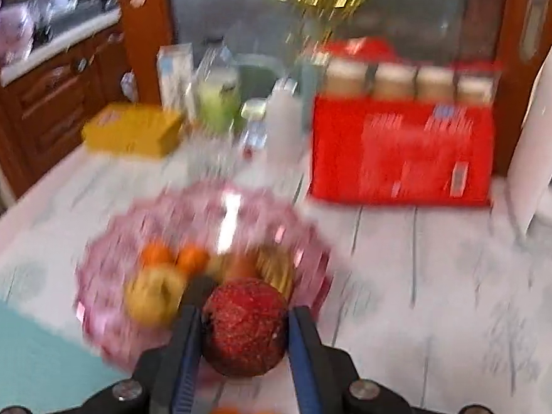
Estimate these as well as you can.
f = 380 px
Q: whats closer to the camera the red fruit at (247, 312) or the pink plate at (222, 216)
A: the red fruit
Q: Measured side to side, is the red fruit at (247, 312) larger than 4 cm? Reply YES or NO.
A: NO
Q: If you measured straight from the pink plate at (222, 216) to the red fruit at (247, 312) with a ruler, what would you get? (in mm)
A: roughly 387 mm
